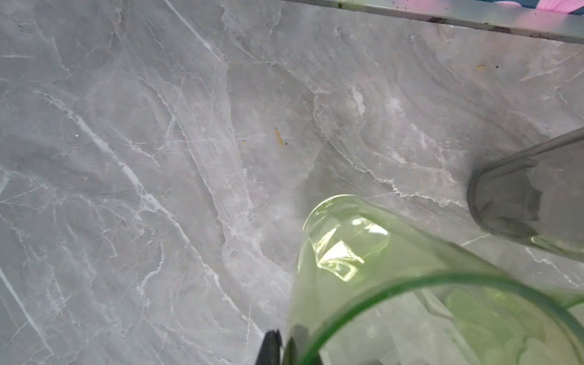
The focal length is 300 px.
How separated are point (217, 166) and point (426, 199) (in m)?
0.181

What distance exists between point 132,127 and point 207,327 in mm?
170

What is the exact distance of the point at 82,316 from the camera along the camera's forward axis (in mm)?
244

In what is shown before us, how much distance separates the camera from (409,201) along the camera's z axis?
0.834 ft

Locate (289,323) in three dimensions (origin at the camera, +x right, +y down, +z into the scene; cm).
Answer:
(-0.2, 10.0, 22.7)

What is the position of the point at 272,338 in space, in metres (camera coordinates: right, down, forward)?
(-0.006, 0.042, 0.087)

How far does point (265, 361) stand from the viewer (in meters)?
0.076

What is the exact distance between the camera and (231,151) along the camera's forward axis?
10.08 inches

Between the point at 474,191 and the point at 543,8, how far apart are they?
190 millimetres

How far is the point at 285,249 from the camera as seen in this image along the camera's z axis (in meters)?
0.250

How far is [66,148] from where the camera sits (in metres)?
0.255

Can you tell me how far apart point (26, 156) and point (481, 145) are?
0.392 metres

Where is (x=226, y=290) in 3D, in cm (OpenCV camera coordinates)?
(-5.4, 8.3, 24.7)

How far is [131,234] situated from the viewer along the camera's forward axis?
250mm

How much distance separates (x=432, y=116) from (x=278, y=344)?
0.775 feet

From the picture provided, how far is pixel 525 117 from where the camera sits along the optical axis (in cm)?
26.0

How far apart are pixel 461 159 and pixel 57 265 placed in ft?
1.152

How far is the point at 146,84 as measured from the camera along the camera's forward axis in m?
0.260
